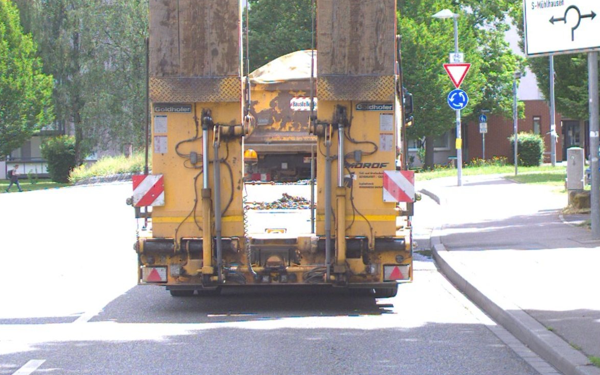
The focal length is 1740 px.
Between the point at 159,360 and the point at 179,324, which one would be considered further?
the point at 179,324

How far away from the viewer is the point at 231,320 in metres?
15.5

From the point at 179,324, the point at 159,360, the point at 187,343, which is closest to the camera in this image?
the point at 159,360

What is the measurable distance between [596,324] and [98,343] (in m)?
3.95

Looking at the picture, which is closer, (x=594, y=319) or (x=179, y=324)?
(x=594, y=319)

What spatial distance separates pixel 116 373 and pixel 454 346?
9.61ft

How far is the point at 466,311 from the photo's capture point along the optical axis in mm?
16301

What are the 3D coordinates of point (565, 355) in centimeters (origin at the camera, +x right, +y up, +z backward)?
(188, -118, -1236)

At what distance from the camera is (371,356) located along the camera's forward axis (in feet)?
42.3

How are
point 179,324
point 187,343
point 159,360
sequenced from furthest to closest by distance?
point 179,324, point 187,343, point 159,360

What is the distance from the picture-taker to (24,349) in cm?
1345

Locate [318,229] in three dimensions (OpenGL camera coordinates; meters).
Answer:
(0.17, -0.39, -16.00)

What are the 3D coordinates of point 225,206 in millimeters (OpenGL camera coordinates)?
(-659, -166, -15460)

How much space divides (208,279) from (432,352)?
3.08 metres

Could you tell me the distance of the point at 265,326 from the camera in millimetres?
15139

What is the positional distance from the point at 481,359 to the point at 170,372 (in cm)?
232

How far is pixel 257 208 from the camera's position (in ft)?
61.8

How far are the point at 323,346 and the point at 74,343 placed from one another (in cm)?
199

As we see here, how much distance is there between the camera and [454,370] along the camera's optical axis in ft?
40.0

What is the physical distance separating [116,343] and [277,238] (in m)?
2.41

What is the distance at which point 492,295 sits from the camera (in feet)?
56.0

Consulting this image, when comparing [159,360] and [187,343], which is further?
[187,343]

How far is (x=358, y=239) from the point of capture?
15428 millimetres
